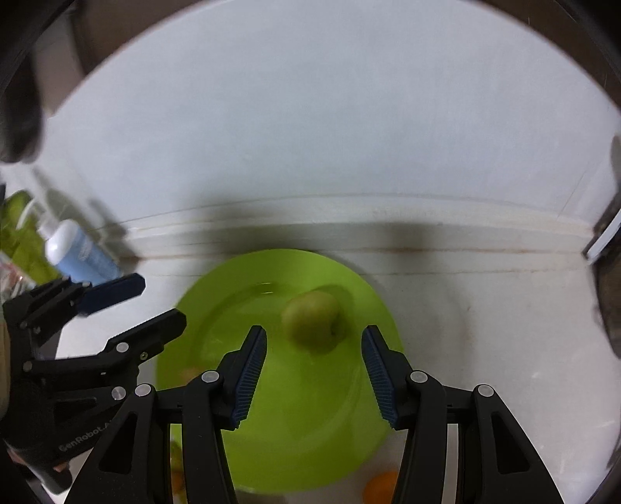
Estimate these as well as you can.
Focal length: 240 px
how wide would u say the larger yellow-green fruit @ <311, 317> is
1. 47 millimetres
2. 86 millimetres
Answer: 1. 47 millimetres
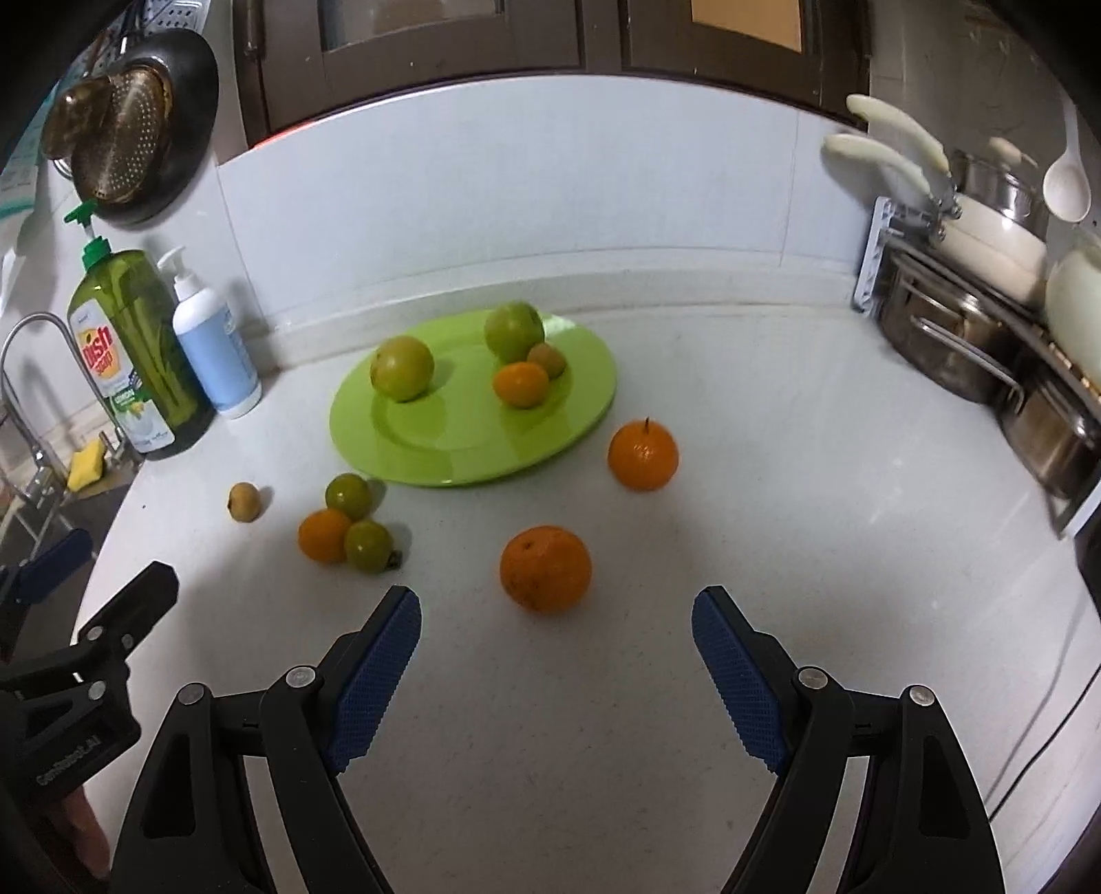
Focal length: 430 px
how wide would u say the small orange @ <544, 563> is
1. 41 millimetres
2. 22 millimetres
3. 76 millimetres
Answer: 1. 41 millimetres
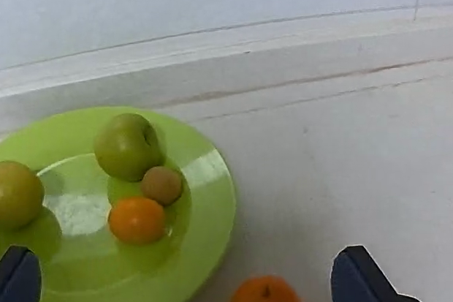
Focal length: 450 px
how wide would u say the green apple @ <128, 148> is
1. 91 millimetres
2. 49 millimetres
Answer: 2. 49 millimetres
